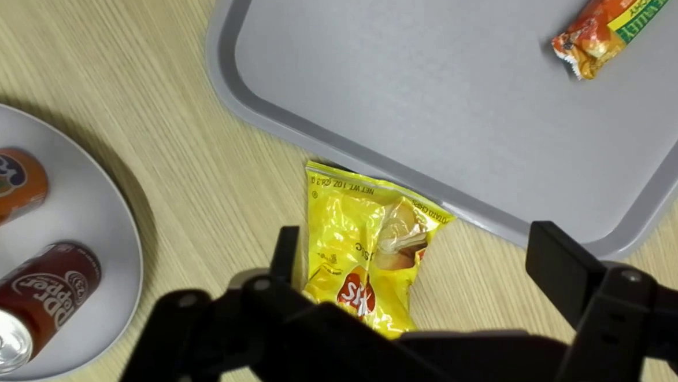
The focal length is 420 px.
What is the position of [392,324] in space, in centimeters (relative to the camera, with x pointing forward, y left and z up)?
(35.8, -4.6, -11.4)

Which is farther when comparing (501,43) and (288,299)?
(501,43)

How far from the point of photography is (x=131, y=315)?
38.1 cm

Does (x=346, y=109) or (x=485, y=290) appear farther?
(x=485, y=290)

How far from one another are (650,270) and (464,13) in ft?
1.005

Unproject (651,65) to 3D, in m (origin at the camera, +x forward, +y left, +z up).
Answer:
(0.351, -0.258, 0.104)

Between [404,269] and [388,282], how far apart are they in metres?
0.019

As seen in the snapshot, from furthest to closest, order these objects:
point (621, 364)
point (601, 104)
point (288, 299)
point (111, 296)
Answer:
point (111, 296)
point (601, 104)
point (288, 299)
point (621, 364)

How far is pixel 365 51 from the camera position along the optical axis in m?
0.339

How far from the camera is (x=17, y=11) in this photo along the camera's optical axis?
0.322 meters

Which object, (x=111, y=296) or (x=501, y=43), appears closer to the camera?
(x=501, y=43)

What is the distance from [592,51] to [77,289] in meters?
0.446

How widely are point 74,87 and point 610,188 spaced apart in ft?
1.533

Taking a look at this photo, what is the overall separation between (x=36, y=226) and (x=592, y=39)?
0.481m

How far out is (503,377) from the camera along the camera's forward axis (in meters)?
0.082

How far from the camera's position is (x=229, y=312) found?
109 mm

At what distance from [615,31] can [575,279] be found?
27.5 cm

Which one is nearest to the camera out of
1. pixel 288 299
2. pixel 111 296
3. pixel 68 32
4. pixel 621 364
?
pixel 621 364

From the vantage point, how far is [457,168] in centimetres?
37.0

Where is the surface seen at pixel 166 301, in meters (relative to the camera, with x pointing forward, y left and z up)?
(0.106, 0.043, -0.028)

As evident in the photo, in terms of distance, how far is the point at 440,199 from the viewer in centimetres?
36.2

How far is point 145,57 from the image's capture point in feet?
1.101

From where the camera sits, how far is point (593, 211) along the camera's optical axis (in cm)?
38.8
